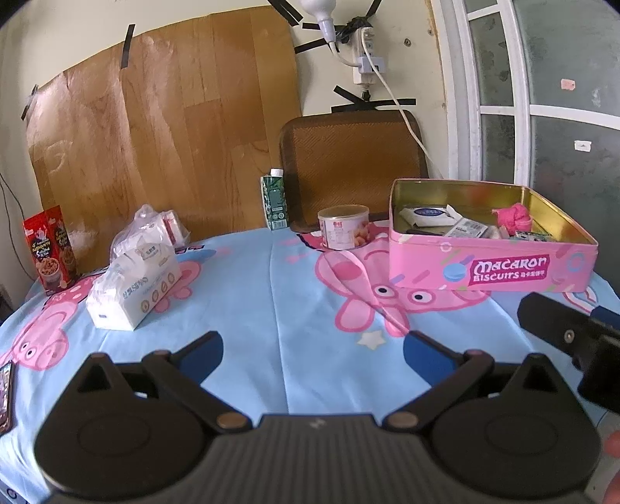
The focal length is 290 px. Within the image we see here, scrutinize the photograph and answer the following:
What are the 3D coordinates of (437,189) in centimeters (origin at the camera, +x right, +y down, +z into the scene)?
(24.5, -15.1, 53.6)

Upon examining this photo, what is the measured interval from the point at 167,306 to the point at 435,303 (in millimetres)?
337

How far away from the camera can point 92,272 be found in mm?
511

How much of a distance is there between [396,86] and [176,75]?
1.724 ft

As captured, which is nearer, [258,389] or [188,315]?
[258,389]

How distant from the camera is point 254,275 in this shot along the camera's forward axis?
15.87 inches

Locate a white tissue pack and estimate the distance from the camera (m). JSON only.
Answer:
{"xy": [131, 287], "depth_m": 0.307}

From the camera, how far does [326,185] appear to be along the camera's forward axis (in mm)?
646

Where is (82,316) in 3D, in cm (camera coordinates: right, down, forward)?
(-37.4, 8.4, 34.1)

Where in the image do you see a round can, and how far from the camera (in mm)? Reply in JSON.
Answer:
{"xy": [343, 226], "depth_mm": 428}

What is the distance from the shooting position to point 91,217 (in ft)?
1.84

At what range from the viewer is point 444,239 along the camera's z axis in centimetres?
28.8

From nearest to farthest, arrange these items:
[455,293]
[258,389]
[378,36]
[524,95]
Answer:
[258,389] < [455,293] < [524,95] < [378,36]

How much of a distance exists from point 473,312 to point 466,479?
27.4 centimetres

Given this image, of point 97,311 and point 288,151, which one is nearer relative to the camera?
point 97,311

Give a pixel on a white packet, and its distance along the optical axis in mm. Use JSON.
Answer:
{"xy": [426, 215], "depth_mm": 494}

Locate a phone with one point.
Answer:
(6, 391)

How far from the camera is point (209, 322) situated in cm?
31.1

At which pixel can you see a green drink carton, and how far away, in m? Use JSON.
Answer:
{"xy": [275, 201], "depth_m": 0.592}

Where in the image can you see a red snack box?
(50,248)

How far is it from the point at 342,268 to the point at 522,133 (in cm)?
47.2

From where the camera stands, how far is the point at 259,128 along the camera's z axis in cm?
57.9

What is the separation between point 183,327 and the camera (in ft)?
1.00
